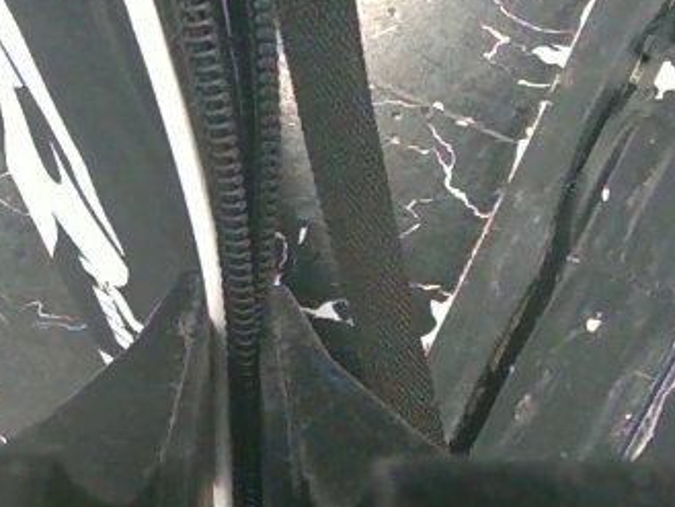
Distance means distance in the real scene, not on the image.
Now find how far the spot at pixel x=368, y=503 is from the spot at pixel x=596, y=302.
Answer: 0.339 metres
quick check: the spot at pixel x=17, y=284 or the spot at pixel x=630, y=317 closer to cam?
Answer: the spot at pixel x=17, y=284
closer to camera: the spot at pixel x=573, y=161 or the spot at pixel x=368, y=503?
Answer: the spot at pixel x=368, y=503
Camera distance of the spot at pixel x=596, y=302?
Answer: 0.359 metres
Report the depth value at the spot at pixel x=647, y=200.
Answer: 0.350 metres
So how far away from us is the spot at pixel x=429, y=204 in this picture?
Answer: 0.324 metres
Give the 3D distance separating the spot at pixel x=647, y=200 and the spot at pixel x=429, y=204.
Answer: 0.088 metres
